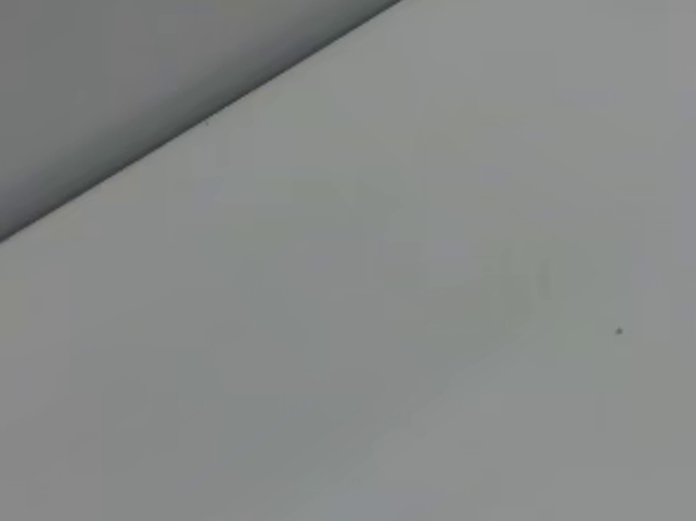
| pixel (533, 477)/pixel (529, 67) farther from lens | Pixel (529, 67) |
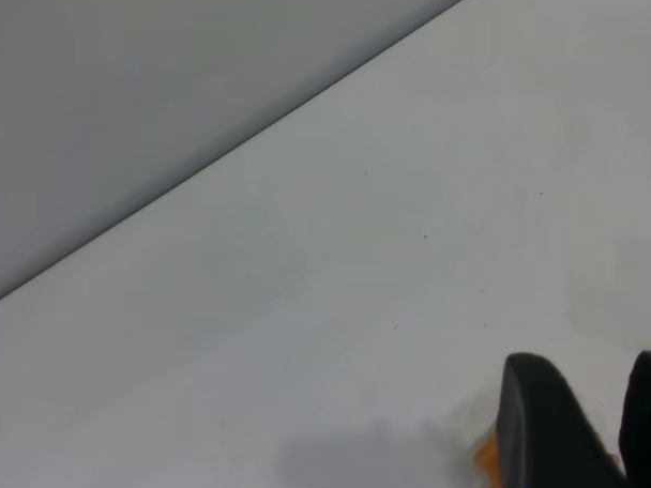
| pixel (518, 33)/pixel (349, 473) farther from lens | Pixel (518, 33) |
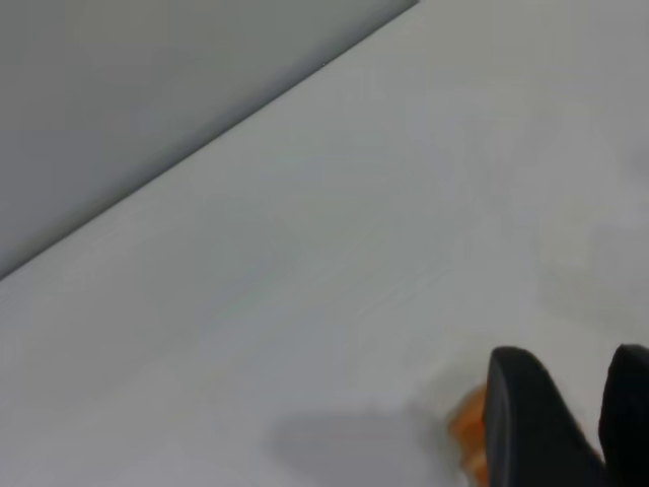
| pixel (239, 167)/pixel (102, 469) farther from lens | Pixel (239, 167) |
